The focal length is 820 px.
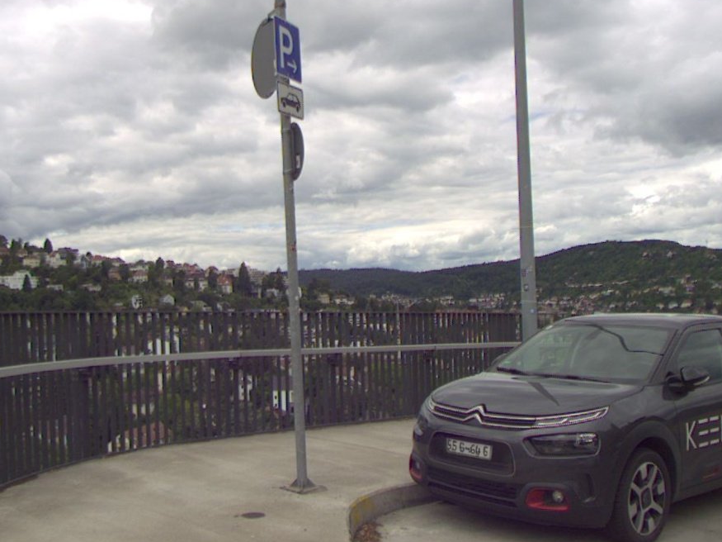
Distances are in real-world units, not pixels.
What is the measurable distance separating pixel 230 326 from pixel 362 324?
1854 mm

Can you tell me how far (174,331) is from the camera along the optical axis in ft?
26.4

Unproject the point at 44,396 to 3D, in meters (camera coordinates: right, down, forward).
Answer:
(-2.62, 1.00, 6.51)

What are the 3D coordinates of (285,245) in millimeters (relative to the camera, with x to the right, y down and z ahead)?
(-577, -183, 6229)

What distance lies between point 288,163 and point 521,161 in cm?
726

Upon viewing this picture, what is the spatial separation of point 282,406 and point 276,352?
0.65 m

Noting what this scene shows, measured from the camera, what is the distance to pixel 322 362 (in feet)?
31.2

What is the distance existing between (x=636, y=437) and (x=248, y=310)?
14.5 ft

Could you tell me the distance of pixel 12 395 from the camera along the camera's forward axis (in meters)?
6.02

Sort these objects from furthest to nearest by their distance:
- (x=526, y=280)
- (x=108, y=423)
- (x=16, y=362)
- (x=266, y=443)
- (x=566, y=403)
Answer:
1. (x=526, y=280)
2. (x=266, y=443)
3. (x=108, y=423)
4. (x=16, y=362)
5. (x=566, y=403)

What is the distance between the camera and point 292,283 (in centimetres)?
611

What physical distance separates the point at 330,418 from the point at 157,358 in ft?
8.14

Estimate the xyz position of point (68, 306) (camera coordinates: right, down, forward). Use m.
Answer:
(-2.50, 0.29, 6.75)

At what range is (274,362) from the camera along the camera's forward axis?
8.99 meters

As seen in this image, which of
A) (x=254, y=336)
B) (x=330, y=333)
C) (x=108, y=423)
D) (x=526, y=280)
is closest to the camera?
(x=108, y=423)

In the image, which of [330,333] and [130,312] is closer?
[130,312]

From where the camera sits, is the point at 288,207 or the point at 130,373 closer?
the point at 288,207

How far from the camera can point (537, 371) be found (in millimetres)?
6404

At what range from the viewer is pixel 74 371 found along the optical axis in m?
6.91

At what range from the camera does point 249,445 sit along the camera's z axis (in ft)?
25.3

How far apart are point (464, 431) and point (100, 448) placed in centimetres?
338

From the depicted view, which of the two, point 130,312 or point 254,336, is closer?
point 130,312

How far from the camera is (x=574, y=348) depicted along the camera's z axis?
306 inches
